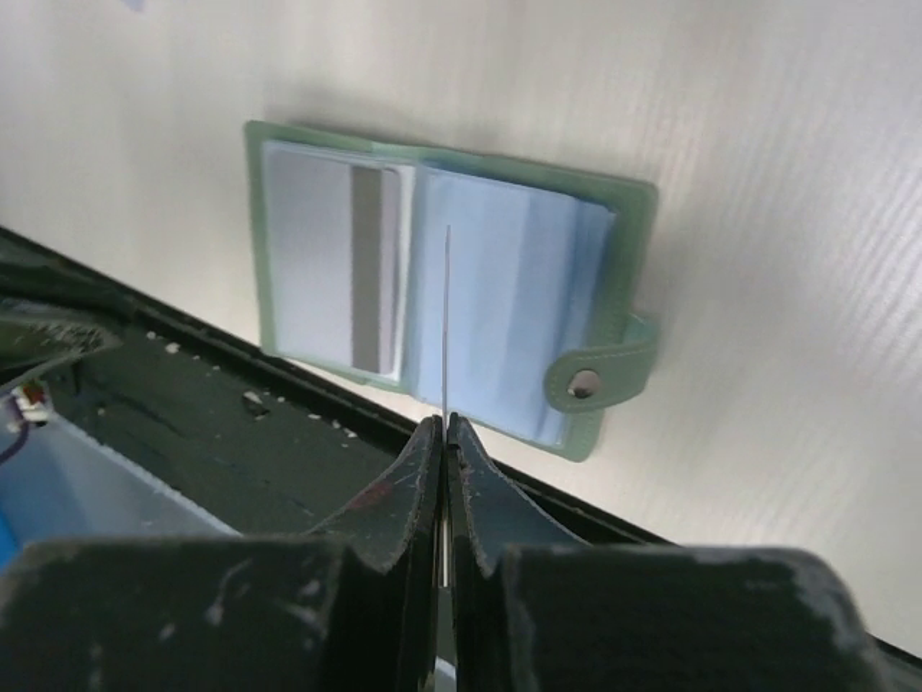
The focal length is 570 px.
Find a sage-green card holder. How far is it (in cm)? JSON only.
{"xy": [353, 215], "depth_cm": 21.3}
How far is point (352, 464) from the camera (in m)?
0.285
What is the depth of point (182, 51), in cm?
24.1
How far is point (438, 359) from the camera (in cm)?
22.3
